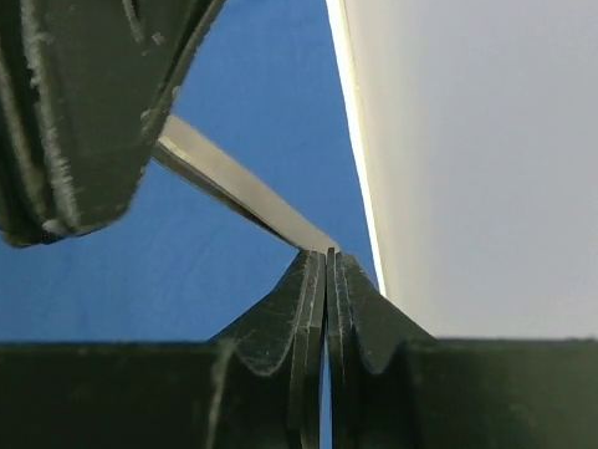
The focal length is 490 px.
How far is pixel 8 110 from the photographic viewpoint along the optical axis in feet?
0.240

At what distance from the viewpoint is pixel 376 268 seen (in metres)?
0.689

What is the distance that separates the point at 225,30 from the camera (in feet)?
1.585

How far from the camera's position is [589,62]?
0.503 meters

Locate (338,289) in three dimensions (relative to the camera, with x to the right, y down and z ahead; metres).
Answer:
(0.009, 0.014, 0.109)

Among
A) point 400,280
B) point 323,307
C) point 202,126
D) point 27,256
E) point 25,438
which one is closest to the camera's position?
point 25,438

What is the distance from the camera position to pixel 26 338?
33.1 centimetres

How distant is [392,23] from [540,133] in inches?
9.65

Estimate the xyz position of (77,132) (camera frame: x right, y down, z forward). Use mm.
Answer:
(-31, -13, 69)

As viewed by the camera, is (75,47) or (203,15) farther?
(203,15)

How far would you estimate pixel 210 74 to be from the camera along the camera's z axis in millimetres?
465

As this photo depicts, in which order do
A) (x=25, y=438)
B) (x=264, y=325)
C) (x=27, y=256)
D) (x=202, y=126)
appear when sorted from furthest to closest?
(x=202, y=126) > (x=27, y=256) > (x=264, y=325) > (x=25, y=438)

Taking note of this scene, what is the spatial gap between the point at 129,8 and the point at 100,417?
6.6 cm

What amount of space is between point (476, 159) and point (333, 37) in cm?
24.5

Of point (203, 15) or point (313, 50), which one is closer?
point (203, 15)

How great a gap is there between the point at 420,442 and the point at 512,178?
612mm

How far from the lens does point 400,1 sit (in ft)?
2.053

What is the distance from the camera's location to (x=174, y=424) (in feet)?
0.104

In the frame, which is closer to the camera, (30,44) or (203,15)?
(30,44)

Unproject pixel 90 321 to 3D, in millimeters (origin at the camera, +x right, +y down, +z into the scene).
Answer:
(-149, 69, 363)

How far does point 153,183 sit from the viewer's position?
0.411m

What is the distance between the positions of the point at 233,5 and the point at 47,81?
47.5 cm

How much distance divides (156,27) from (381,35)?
0.632 m
